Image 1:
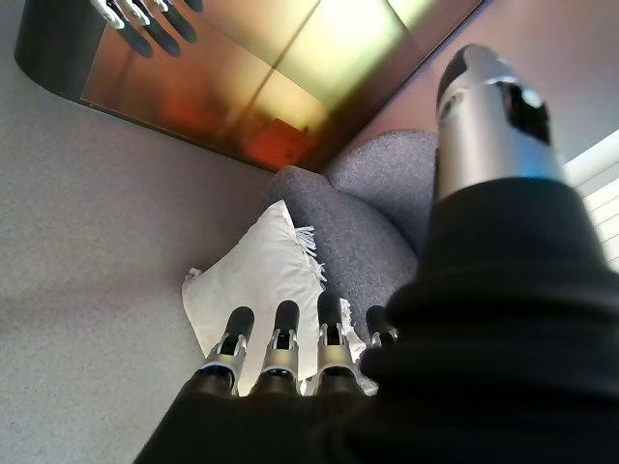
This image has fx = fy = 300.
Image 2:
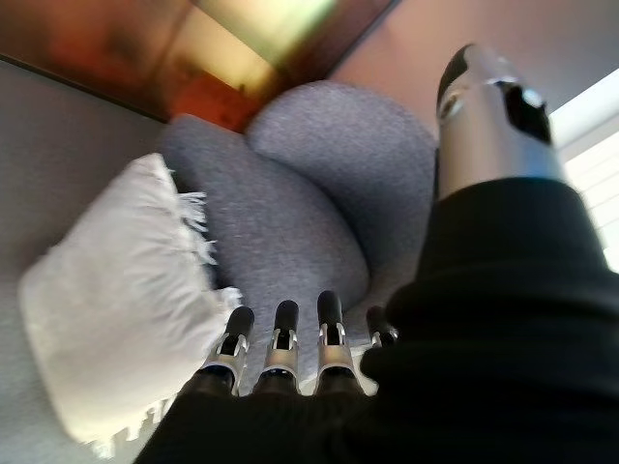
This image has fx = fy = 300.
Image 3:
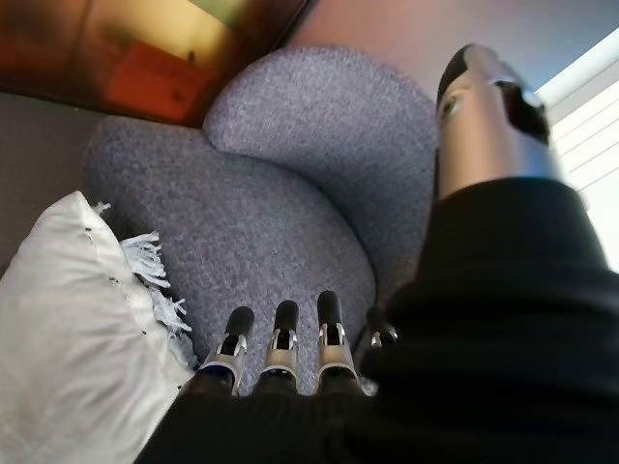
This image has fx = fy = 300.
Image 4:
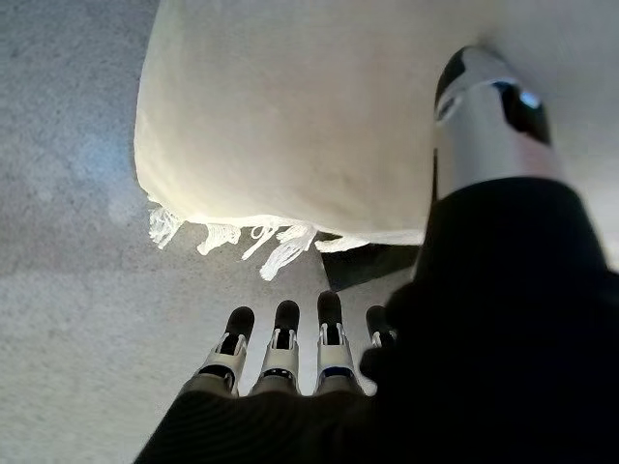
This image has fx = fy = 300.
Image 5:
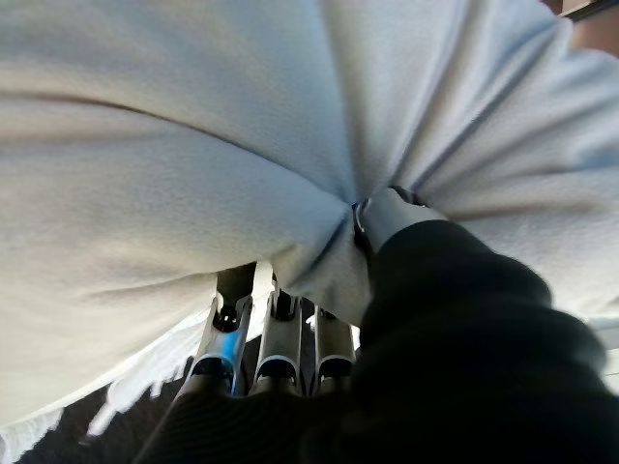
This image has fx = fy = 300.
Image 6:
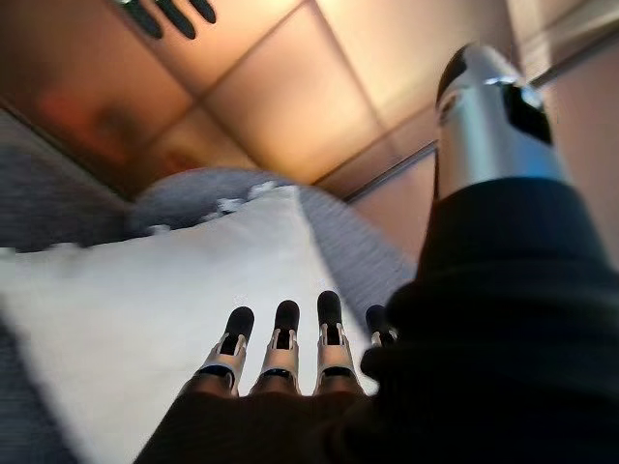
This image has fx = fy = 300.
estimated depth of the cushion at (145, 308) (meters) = 0.274
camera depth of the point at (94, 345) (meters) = 0.253
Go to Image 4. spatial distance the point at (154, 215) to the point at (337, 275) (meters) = 0.272
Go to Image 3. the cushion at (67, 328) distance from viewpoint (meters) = 0.326
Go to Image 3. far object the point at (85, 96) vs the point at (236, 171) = point at (85, 96)
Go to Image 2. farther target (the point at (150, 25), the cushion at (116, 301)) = point at (150, 25)
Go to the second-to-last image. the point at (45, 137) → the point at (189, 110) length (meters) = 0.038
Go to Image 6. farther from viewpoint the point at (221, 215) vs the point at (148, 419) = point at (221, 215)
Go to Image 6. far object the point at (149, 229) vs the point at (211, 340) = point at (149, 229)
